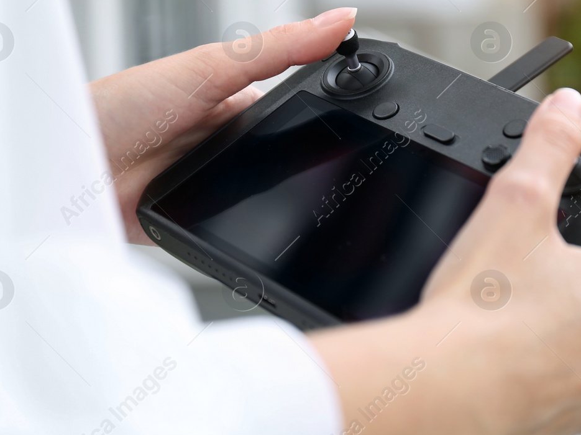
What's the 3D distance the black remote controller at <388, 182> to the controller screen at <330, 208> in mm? 21
